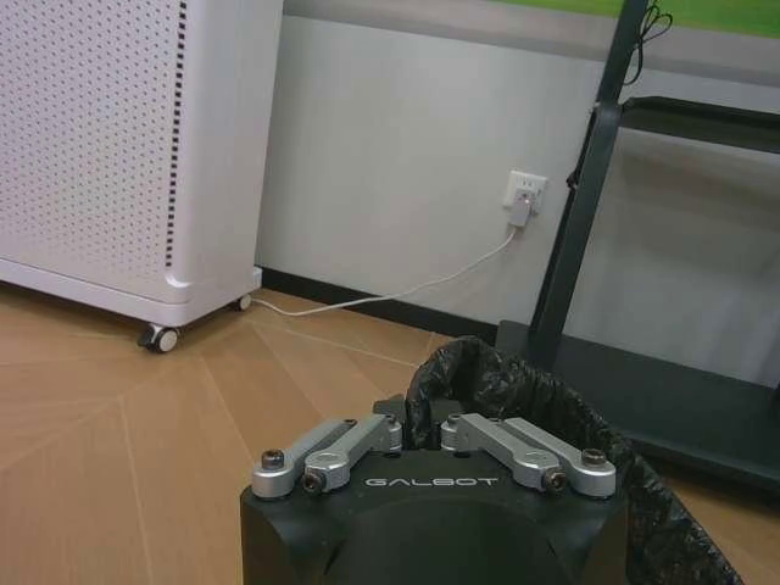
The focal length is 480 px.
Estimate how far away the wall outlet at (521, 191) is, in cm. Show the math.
True size ≈ 8.0 cm
Opposite edges: (507, 188), (541, 196)
Size in pixels = √((541 - 507)² + (196 - 188)²) = 35 px
Depth = focal length · true size / size in pixels = 480 · 8.0 / 35 = 109.7 cm
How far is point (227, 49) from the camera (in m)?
0.80
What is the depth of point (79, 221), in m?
0.84
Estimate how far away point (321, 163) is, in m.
1.22
